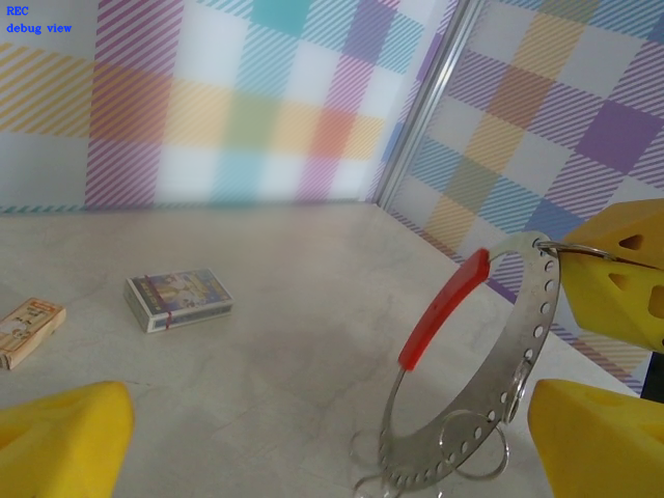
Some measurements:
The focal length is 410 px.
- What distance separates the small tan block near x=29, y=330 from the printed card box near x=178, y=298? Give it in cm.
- 11.8 cm
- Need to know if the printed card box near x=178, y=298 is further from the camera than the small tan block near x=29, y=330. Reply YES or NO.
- YES
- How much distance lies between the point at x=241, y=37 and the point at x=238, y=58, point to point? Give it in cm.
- 2.6 cm
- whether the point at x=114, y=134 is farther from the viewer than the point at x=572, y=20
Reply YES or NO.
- NO
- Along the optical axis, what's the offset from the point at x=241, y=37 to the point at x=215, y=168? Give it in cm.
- 8.3 cm
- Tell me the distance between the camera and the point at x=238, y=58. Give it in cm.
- 54.1 cm
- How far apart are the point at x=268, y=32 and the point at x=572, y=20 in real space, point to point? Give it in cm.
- 49.9 cm
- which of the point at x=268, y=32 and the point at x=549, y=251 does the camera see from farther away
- the point at x=268, y=32
